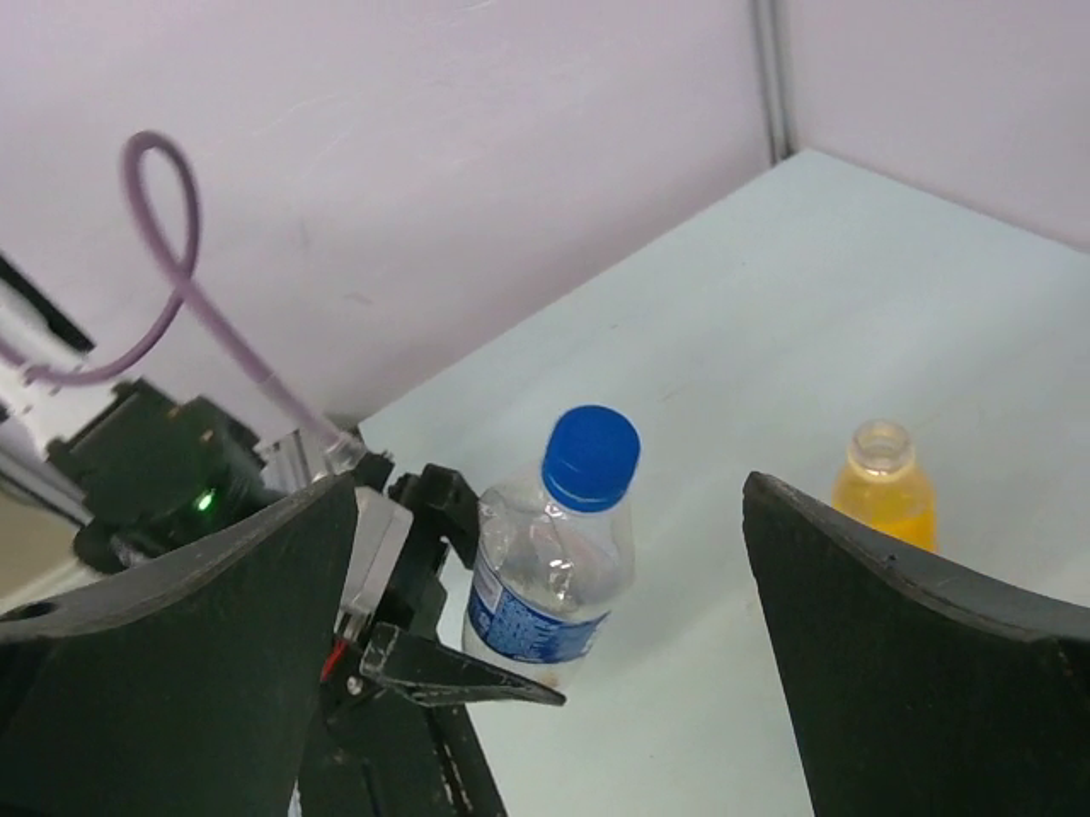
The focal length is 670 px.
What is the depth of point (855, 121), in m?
0.802
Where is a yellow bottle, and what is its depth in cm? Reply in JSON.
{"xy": [884, 487], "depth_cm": 32.9}
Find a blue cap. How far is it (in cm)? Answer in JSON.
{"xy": [591, 455], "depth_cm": 20.9}
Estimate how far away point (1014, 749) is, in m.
0.063
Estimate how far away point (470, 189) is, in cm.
79.3
